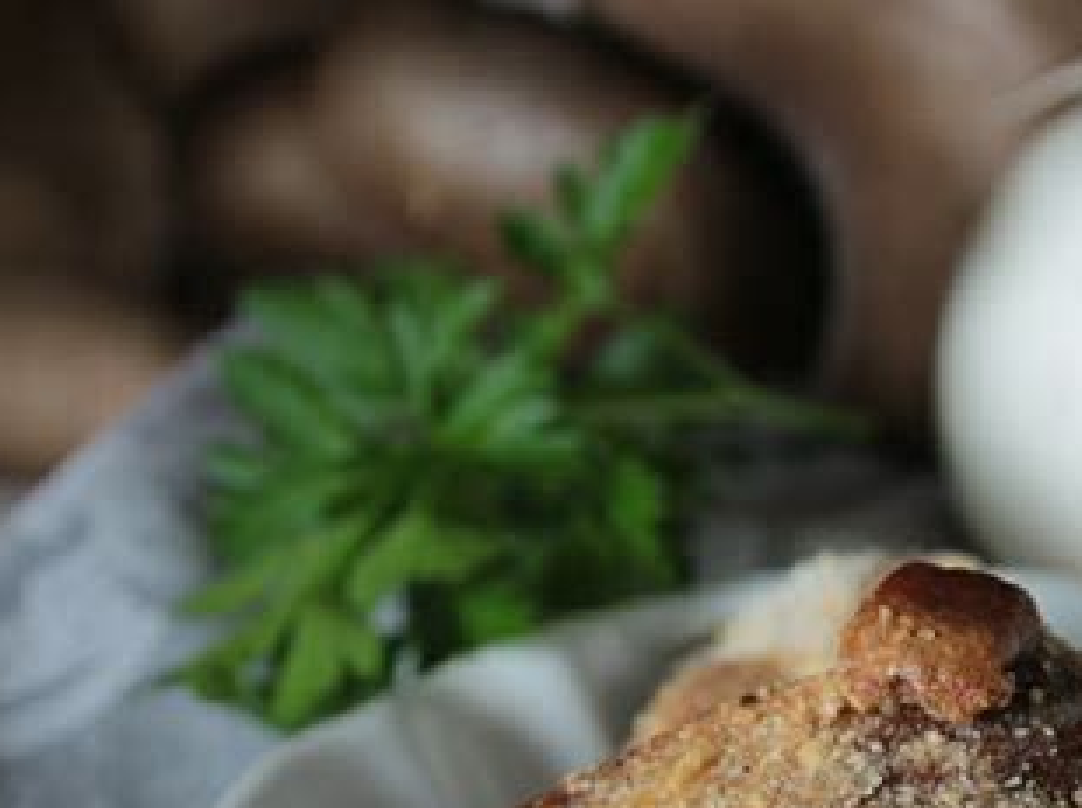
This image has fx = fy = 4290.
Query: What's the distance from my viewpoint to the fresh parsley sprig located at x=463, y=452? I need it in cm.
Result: 39.0 cm or so.
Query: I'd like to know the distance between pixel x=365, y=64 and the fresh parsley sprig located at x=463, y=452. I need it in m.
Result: ~0.103 m
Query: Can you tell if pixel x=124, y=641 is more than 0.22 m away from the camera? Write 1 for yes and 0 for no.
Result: 1
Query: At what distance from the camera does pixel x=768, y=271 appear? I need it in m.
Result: That's 0.469 m.
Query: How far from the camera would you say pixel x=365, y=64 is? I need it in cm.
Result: Around 47.7 cm.
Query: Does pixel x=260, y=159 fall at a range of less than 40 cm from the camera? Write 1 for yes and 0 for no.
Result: 0
